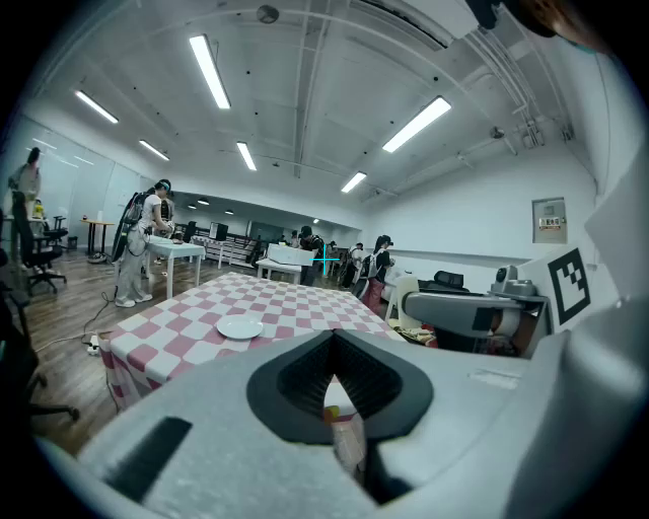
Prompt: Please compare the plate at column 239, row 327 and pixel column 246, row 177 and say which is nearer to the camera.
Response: The plate at column 239, row 327.

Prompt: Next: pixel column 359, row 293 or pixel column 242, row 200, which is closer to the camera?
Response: Pixel column 359, row 293.

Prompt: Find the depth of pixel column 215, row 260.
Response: 453 cm.

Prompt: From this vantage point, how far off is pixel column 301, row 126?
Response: 243 cm.

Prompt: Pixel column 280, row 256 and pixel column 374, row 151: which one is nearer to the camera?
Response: Pixel column 280, row 256.

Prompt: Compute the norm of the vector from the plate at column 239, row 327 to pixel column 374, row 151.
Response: 365 cm.

